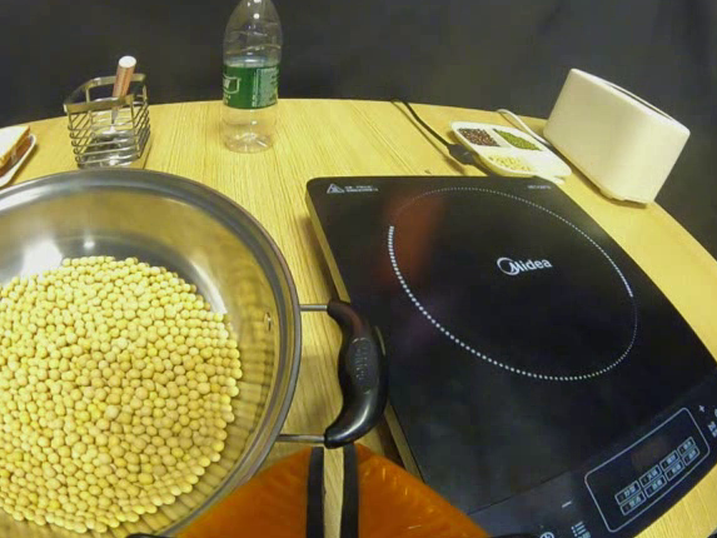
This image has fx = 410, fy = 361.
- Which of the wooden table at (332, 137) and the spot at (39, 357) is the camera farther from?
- The wooden table at (332, 137)
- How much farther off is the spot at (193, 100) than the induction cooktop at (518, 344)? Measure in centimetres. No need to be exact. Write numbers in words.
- Thirty-nine centimetres
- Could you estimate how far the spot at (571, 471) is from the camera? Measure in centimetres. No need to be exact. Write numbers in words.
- Sixteen centimetres
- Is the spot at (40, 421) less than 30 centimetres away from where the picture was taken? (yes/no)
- Yes
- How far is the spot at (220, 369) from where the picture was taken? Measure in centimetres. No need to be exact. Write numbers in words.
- Twenty-one centimetres
